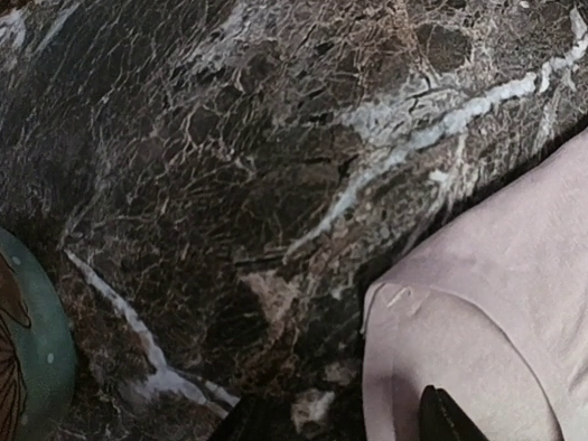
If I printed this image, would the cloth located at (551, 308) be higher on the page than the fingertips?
Yes.

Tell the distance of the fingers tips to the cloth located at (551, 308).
About 2.7 inches from the cloth located at (551, 308).

